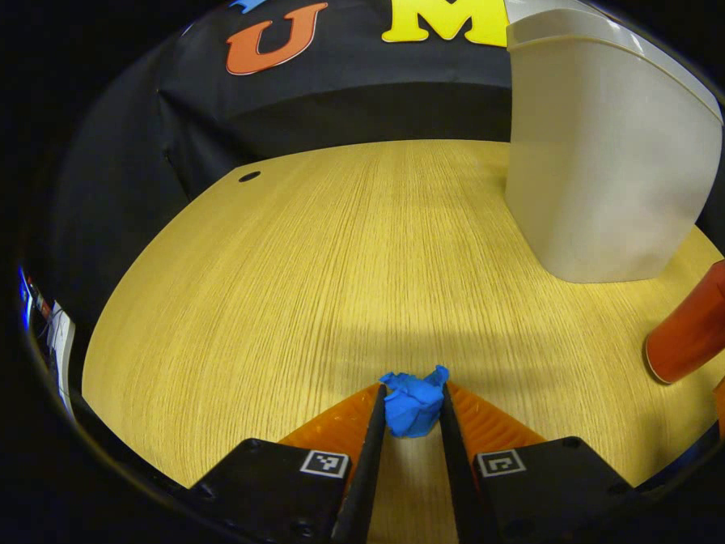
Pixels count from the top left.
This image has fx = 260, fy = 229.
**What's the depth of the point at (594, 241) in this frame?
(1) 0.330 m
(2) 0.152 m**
(2) 0.152 m

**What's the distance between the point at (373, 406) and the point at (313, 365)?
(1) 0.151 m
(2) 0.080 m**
(2) 0.080 m

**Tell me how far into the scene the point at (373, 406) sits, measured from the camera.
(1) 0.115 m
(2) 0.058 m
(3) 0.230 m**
(1) 0.115 m

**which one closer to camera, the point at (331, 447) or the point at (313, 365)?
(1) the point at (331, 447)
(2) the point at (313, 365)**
(1) the point at (331, 447)

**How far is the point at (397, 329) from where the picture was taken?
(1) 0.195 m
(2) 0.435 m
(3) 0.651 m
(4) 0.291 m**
(1) 0.195 m

